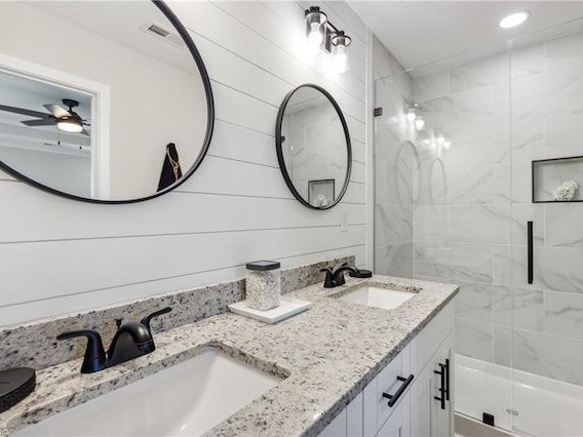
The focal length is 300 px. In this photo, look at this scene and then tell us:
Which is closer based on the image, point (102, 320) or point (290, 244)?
point (102, 320)

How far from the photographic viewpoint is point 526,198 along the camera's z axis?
6.82 feet

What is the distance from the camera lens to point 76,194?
0.74 metres

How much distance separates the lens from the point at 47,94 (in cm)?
70

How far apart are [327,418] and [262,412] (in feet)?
0.37

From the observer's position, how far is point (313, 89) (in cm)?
152

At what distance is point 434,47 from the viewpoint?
2246 millimetres

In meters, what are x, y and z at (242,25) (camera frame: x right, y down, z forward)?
(-0.18, -0.74, 1.16)

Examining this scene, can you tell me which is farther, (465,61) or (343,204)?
(465,61)

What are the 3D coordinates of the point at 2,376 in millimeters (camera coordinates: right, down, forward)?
(-544, 299, 587)

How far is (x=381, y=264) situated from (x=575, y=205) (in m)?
1.29

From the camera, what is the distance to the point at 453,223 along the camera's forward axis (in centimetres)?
237

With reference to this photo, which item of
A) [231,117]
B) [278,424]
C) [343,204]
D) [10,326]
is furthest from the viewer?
[343,204]

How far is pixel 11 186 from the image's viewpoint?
0.66 metres

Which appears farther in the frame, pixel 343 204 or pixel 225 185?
pixel 343 204

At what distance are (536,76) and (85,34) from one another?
2599 mm

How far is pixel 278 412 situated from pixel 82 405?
15.5 inches

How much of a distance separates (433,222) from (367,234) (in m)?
0.81

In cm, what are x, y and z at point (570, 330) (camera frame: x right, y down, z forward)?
(185, 74, 196)

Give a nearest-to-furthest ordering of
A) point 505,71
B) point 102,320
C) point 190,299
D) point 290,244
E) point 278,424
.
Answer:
point 278,424 → point 102,320 → point 190,299 → point 290,244 → point 505,71

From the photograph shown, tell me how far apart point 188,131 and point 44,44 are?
1.23 ft

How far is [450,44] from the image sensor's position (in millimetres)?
2196

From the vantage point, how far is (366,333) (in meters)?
0.85
